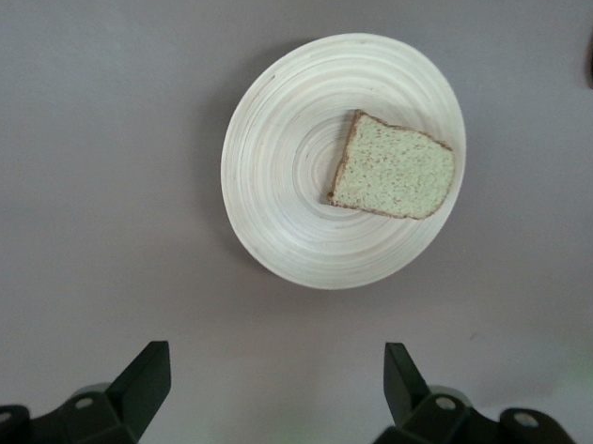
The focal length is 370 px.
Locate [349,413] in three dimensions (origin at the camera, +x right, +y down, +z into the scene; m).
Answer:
(0.092, 0.336, 0.629)

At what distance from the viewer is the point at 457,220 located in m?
0.542

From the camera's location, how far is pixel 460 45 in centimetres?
45.5

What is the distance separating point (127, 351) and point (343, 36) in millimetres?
476

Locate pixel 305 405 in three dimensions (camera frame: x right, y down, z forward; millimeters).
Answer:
(16, 305, 599)

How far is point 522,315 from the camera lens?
0.641m

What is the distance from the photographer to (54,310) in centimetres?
45.0

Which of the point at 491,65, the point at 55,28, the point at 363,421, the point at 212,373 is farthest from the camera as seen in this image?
the point at 363,421

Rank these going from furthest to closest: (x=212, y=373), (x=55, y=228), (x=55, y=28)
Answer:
(x=212, y=373)
(x=55, y=228)
(x=55, y=28)

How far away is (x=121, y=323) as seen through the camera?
476 mm

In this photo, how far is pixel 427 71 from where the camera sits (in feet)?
1.359

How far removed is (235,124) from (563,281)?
62.9cm

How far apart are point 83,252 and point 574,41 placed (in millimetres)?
687

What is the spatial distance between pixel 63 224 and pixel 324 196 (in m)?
0.311

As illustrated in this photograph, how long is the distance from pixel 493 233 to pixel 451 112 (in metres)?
0.231

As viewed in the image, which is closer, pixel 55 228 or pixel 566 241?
pixel 55 228

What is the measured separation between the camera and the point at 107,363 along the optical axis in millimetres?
491

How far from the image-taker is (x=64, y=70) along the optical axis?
0.369 m

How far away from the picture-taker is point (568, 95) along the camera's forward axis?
1.671 ft

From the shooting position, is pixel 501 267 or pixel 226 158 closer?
pixel 226 158

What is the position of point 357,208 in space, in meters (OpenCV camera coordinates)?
(0.078, -0.017, 0.463)

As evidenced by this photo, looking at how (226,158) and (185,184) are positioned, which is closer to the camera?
(226,158)

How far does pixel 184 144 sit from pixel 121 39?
11.9 centimetres
